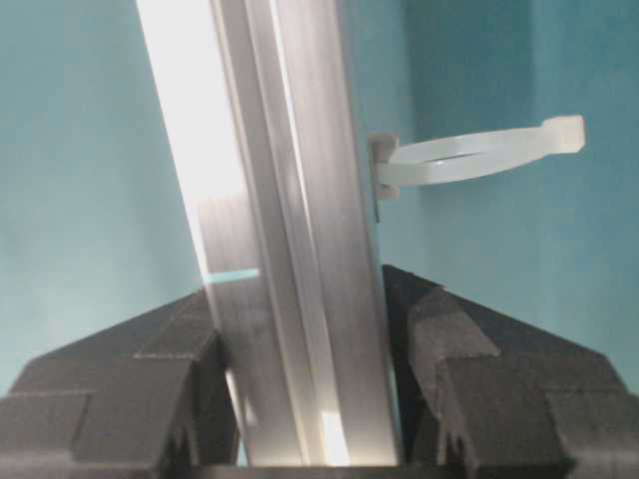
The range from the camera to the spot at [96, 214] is 31.1 cm.
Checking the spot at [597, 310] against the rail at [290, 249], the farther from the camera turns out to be the spot at [597, 310].
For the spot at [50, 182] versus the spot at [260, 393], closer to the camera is the spot at [260, 393].
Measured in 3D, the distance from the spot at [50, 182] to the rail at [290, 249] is 23.4 cm.
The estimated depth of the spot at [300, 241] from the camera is 10.8 cm.
